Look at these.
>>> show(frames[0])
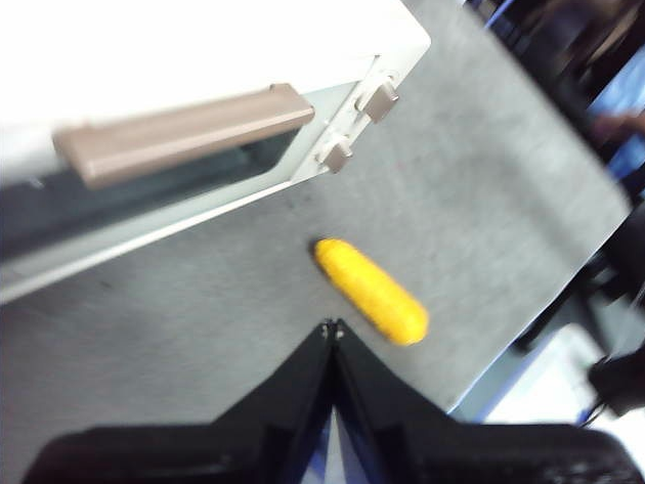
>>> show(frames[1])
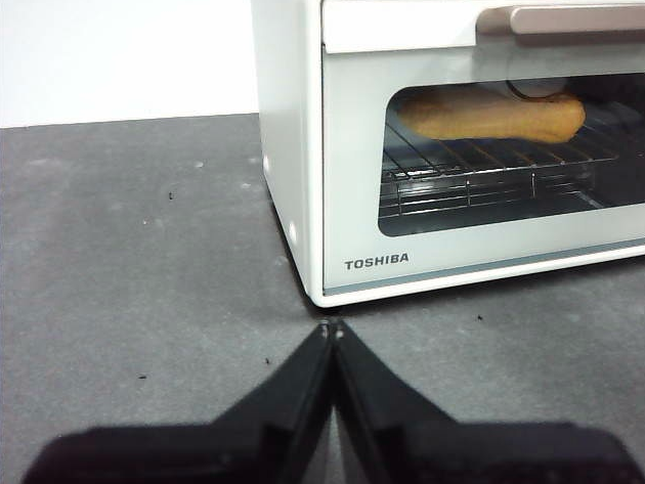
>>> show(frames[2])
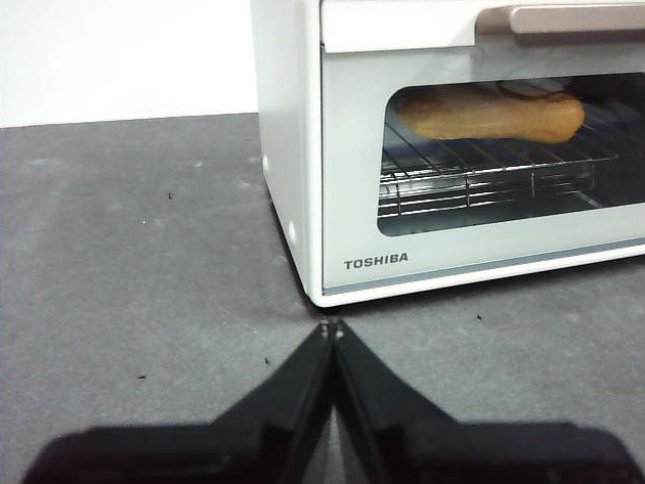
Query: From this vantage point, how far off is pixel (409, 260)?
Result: 29.0cm
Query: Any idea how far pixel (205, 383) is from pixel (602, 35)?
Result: 27.6cm
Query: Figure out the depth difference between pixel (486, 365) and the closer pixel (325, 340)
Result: 16.5cm
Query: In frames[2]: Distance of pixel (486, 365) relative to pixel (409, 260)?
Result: 7.8cm
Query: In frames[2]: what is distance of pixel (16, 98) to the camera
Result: 64.8cm
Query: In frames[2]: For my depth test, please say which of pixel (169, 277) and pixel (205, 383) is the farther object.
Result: Pixel (169, 277)
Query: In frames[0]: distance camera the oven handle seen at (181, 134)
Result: 22.1cm
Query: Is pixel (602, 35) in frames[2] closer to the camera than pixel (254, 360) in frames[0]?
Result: Yes
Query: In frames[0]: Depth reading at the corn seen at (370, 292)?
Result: 44.1cm
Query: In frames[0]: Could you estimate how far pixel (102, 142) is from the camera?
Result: 20.2cm
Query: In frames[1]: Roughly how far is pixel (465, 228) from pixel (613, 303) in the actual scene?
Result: 13.4cm
